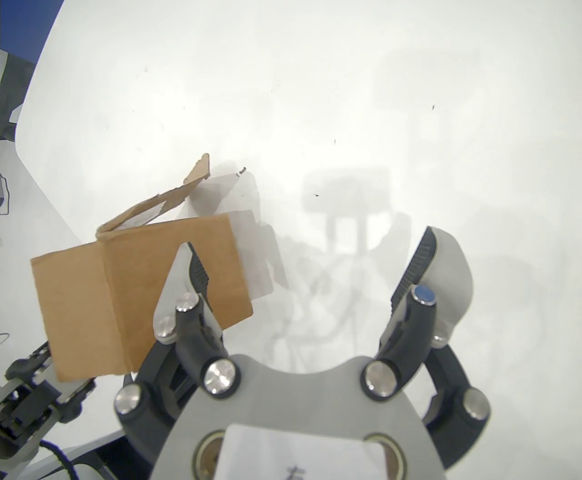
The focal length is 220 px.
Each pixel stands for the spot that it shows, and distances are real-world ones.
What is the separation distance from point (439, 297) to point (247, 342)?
0.186 meters

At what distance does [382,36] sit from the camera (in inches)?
6.62

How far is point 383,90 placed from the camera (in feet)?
0.557

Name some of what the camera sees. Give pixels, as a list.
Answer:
- carton (114, 291)

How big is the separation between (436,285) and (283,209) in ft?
0.450

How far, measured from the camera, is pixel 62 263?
0.377 feet

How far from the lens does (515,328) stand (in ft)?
0.492

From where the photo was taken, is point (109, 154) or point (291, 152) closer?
point (291, 152)

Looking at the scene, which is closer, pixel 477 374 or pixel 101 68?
pixel 477 374

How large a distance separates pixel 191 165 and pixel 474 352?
0.296 m

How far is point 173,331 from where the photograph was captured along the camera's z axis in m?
0.074

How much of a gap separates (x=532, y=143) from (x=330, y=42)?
0.563 feet

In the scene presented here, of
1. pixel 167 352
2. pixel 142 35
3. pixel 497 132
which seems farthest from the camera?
pixel 142 35

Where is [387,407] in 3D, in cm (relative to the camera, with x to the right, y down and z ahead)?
(2.2, 4.3, 5.2)

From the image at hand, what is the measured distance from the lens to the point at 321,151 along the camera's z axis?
0.185m

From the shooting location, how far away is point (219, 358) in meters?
0.063

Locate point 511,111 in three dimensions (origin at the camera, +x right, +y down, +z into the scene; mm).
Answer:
(151, -85, 147)

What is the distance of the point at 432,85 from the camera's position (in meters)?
0.160
